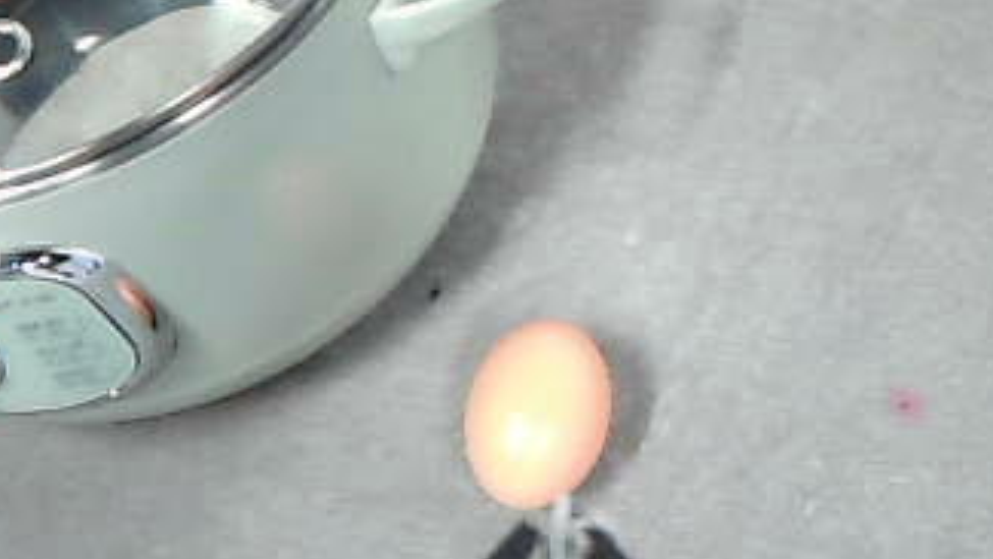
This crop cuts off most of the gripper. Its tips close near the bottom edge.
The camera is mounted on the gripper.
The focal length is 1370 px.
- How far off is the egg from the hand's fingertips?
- 0.261 m.
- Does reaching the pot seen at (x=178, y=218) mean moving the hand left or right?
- Left.
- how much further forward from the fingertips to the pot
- 0.226 m.
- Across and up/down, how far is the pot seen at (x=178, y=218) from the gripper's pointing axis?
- 0.102 m left / 0.041 m down.
